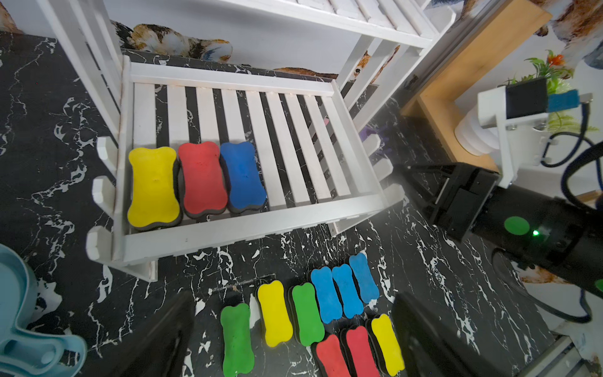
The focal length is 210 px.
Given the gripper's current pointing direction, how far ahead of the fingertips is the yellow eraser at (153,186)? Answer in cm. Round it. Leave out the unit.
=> 9
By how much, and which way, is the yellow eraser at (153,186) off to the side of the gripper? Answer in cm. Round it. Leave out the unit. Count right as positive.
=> -12
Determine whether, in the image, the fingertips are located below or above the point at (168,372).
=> above
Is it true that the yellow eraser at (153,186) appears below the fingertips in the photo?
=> no
